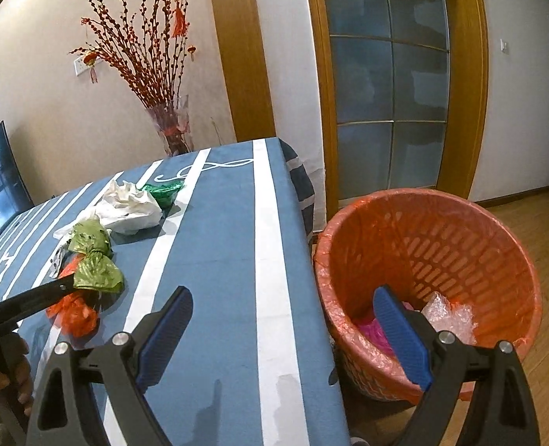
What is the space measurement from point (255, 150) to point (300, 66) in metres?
0.562

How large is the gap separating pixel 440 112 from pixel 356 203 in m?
1.488

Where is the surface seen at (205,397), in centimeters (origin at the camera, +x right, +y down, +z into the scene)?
(-5.0, 12.1, 13.0)

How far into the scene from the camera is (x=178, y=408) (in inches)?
4.78

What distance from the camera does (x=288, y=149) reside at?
0.576 m

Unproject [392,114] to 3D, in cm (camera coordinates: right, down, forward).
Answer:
(69.3, -65.0, 119.0)

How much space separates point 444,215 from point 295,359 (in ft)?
0.980

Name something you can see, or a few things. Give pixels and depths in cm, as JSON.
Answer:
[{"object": "basket", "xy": [461, 251], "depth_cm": 28.6}]

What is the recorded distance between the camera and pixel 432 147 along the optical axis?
1319mm

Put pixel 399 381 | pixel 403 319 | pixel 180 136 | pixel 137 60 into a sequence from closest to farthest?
pixel 403 319 < pixel 399 381 < pixel 137 60 < pixel 180 136

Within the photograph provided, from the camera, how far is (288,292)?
0.647 ft

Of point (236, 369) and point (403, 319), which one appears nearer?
point (403, 319)

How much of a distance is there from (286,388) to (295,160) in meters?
0.558

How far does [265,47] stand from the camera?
0.730m

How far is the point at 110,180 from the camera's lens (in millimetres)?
524

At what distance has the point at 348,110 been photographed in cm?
117.8

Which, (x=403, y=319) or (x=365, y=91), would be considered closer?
(x=403, y=319)

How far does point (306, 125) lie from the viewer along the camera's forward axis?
93.7cm
